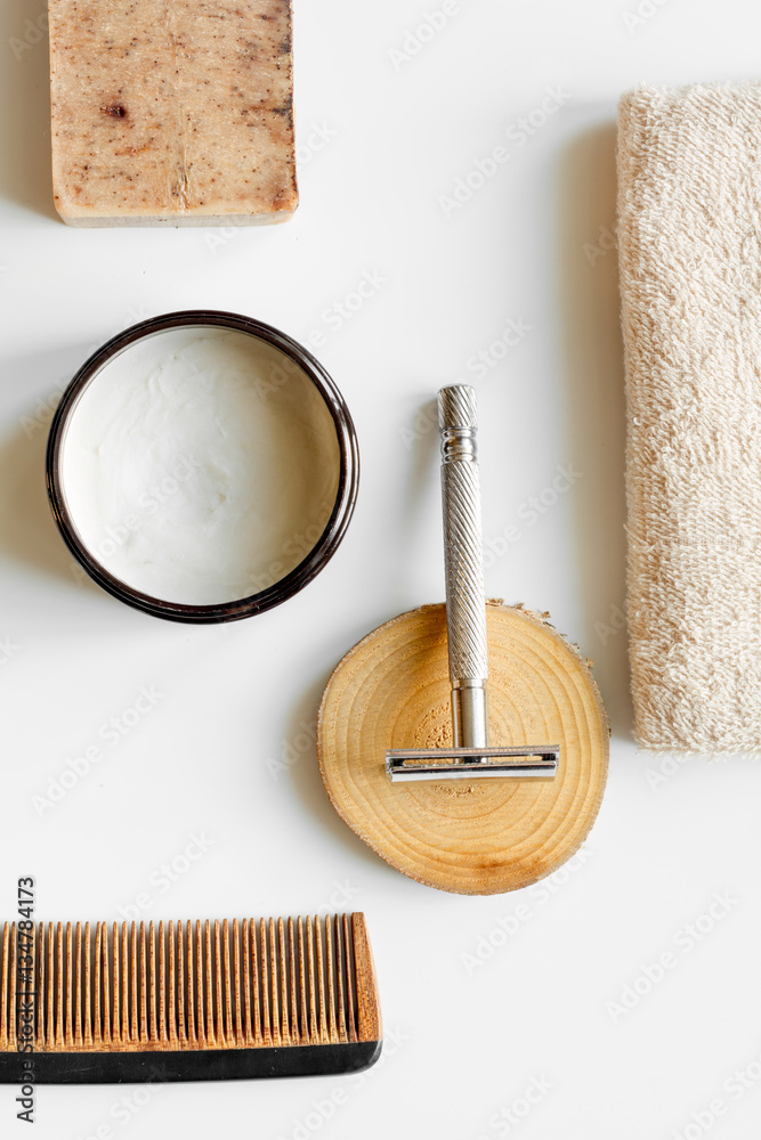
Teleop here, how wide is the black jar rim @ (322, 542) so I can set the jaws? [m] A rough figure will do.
approx. 0.07 m
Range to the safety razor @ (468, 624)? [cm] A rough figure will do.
approx. 28 cm
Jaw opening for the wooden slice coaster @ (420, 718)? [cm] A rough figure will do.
approx. 7 cm
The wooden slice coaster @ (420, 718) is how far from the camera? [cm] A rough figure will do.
approx. 29 cm
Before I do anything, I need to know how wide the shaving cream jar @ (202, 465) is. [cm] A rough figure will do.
approx. 8 cm
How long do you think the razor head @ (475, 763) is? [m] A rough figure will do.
approx. 0.04 m
